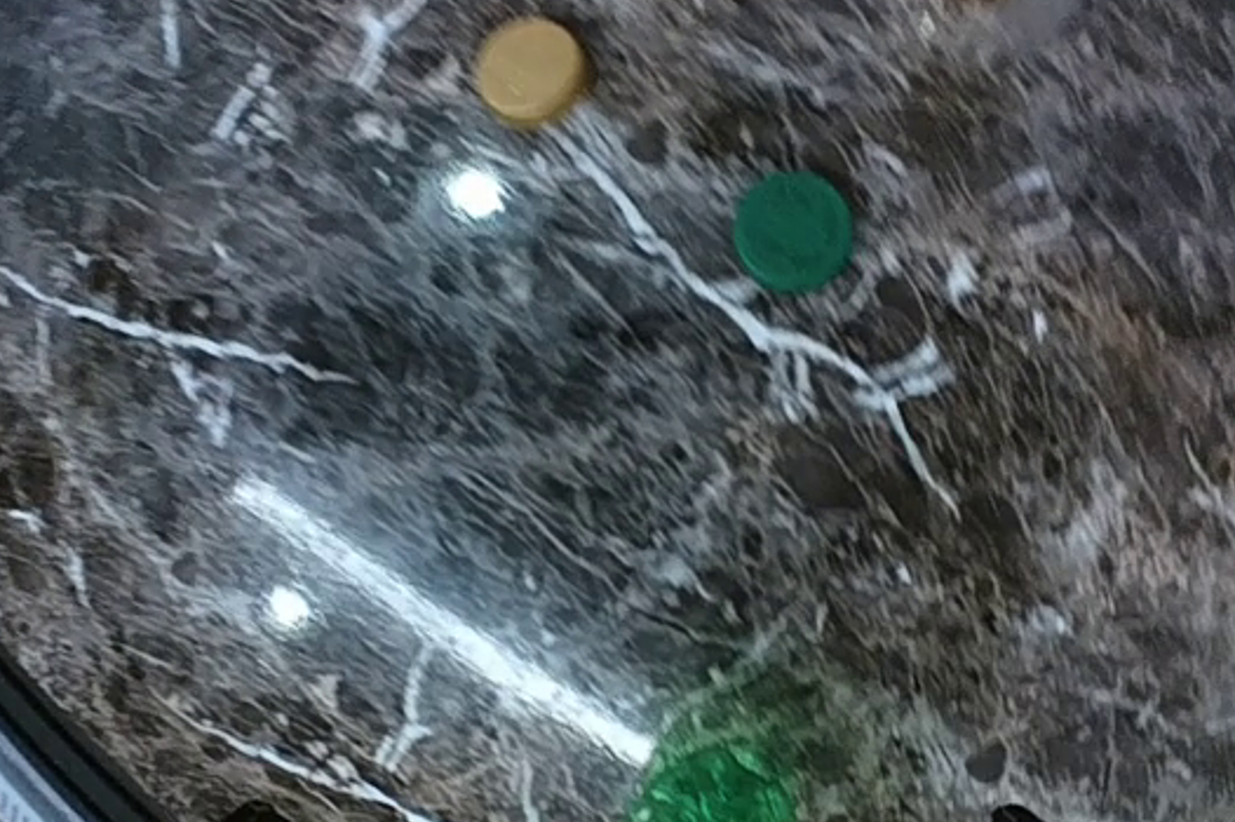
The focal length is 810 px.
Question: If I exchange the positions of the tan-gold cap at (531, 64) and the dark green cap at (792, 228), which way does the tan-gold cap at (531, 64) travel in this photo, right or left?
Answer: right

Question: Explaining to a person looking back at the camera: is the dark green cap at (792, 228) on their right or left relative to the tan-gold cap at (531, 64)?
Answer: left

